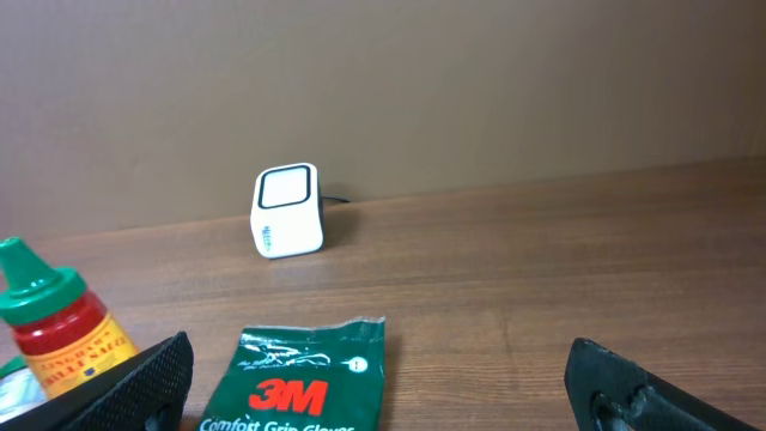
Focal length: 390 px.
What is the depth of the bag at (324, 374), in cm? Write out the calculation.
Actual size ≈ 13.1 cm
Opposite edges: (225, 374), (383, 374)
Size in the image = 383 − 225 = 158 px
Distance from the camera = focal length × actual size ÷ size in the image = 390 × 13.1 ÷ 158 = 32.3 cm
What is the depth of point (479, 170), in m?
0.610
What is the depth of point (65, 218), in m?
0.701
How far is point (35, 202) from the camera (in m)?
0.689
